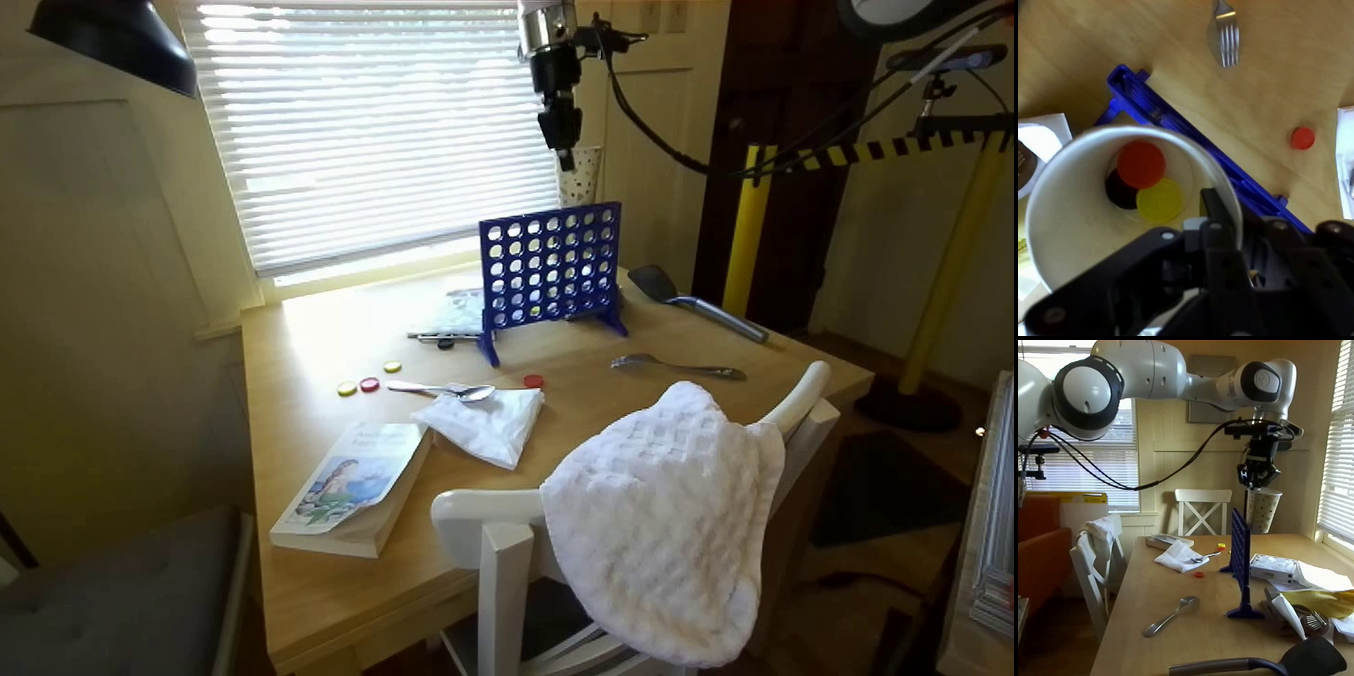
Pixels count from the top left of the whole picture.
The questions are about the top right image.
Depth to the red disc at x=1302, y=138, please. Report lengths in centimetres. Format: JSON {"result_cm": 47.6}
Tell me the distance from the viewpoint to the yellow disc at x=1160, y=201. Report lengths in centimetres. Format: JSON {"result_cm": 22.2}
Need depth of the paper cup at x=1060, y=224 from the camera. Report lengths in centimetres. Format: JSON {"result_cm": 17.8}
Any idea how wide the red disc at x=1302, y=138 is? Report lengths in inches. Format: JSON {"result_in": 1.3}
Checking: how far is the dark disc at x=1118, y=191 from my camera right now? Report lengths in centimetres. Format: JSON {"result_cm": 22.7}
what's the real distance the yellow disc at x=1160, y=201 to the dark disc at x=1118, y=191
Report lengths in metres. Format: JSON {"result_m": 0.029}
